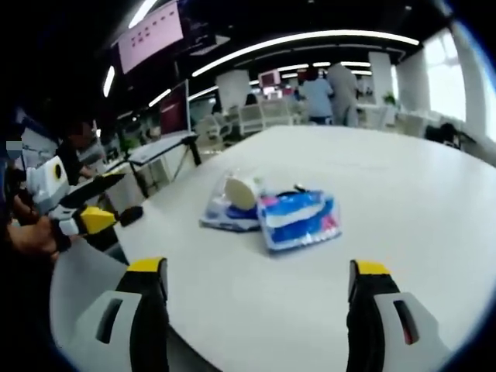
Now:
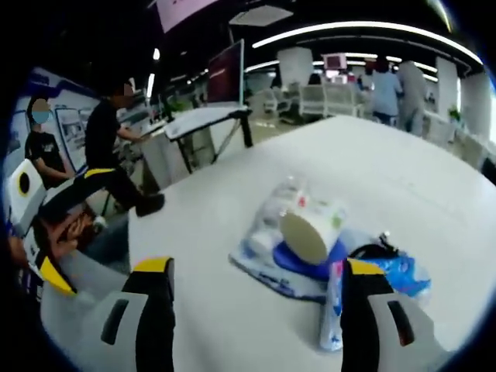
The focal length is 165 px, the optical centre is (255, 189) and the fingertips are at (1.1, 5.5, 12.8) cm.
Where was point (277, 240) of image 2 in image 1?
[227, 205]
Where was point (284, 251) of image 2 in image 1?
[233, 209]
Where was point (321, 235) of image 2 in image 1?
[249, 187]
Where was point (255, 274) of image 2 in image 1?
[217, 225]
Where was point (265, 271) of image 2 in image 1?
[223, 222]
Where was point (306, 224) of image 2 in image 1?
[238, 182]
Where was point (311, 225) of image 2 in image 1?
[241, 182]
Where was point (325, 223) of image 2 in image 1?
[251, 181]
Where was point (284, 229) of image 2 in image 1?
[229, 195]
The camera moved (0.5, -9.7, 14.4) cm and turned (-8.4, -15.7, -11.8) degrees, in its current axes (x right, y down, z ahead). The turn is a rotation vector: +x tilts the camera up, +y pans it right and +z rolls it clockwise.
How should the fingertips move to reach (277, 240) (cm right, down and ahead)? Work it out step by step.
Match in image 1: (227, 205)
Lens distortion: small
Corrected for the turn = (227, 205) rotated by (8.4, 15.7, 11.8) degrees = (272, 179)
Shift in y = 179 - 240 = -61 px
Pixels from centre = 179 - 189 = -10 px
Depth = (focal length · move down - pixels from centre · move ahead) / shift = (165 · (-9.7) - (-10) · 14.4) / (-61) = (-1600.5 - (-144)) / (-61) = -1456.5 / (-61) = 23.9 cm
Right of the camera ≈ 3.2 cm
Down from the camera ≈ 7.8 cm
From the fingertips = (right, down, depth) - fingertips = (3.2, 7.8, 23.9) - (1.1, 5.5, 12.8) = (2.1, 2.3, 11.1) cm
If I closed now, would that point be between the fingertips? no
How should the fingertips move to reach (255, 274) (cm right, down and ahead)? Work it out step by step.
Match in image 1: (217, 225)
Lens distortion: too large to triangulate
Depth ≈ 20.0 cm
Right of the camera ≈ 0.0 cm
Down from the camera ≈ 11.5 cm
From the fingertips = (right, down, depth) - fingertips = (0.0, 11.5, 20.0) - (1.1, 5.5, 12.8) = (-1.1, 6.0, 7.2) cm
If I closed now, would that point be between the fingertips? no
